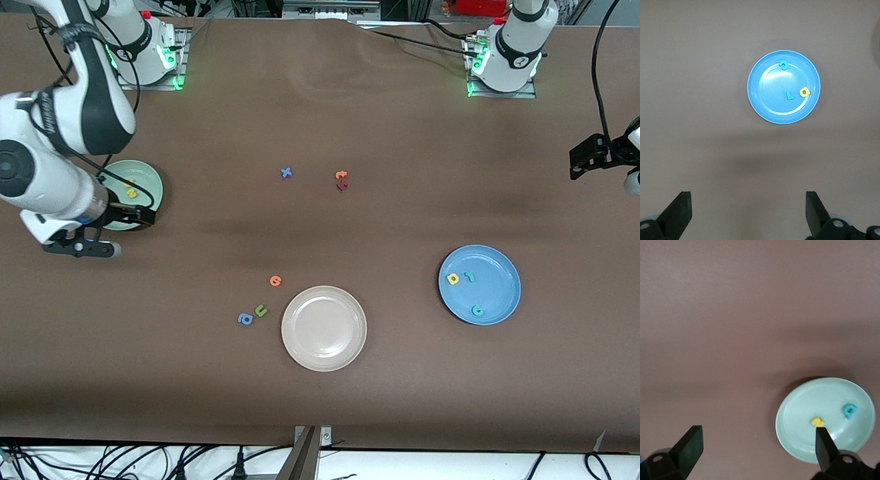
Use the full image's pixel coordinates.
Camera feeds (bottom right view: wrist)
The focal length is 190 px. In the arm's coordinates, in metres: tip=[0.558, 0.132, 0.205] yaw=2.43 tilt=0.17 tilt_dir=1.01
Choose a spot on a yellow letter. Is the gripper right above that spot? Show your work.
Yellow letter: at (817, 421)
Going straight down, the gripper lands at: (764, 361)
Gap right in the picture: about 0.107 m
Gap up in the picture: about -0.131 m
Picture right, in the arm's axes = (cos(yaw), sin(yaw)) = (cos(2.43), sin(2.43)) = (-0.757, 0.653)
Picture up, in the arm's axes = (-sin(yaw), cos(yaw)) = (-0.653, -0.757)
Move = gap right * picture right + gap up * picture up = 0.107 * (-0.757, 0.653) + (-0.131) * (-0.653, -0.757) = (0.005, 0.169) m
Target = tip + move = (0.558, 0.132) + (0.005, 0.169) = (0.563, 0.301) m
Length of the move = sqrt(0.005^2 + 0.169^2) = 0.169 m
Lined up (within 0.02 m)? 0.169 >= 0.02, so no
